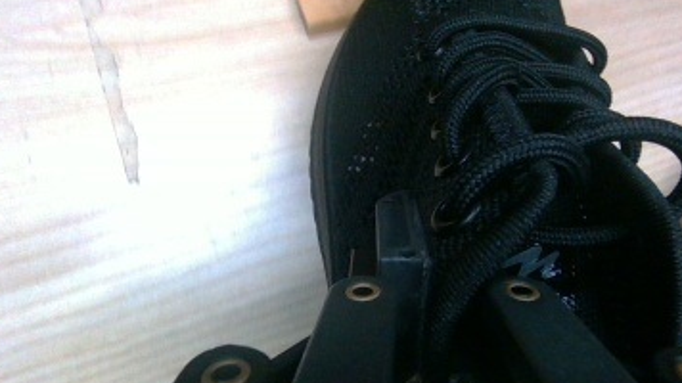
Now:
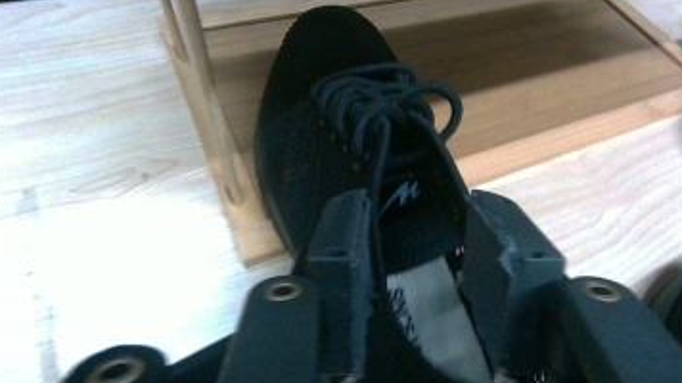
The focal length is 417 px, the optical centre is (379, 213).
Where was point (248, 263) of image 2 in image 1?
[311, 31]
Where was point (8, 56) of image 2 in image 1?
out of view
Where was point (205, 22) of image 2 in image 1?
out of view
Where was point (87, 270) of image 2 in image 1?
[143, 25]
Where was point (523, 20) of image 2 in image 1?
out of view
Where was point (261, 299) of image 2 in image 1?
on the gripper
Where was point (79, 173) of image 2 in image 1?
out of view
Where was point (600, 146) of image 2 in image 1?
out of view
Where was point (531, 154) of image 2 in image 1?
out of view
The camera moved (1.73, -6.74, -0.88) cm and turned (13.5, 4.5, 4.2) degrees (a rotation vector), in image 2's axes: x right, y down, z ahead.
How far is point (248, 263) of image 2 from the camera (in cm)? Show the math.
In image 1: (311, 31)
Lens distortion: small
Corrected for the turn = (311, 31) rotated by (-13.5, -4.5, -4.2) degrees = (274, 143)
Parallax in y = 143 - 263 = -120 px
Pixels from centre = 143 - 213 = -70 px
Depth = (focal length * move down - pixels from centre * move ahead) / parallax = (417 * (-6.74) - (-70) * (-0.88)) / (-120) = (-2810.58 - 61.6) / (-120) = -2872.18 / (-120) = 23.9 cm
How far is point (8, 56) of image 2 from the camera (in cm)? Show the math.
In image 1: out of view, so can't triangulate
Estimated depth ~ 29.5 cm
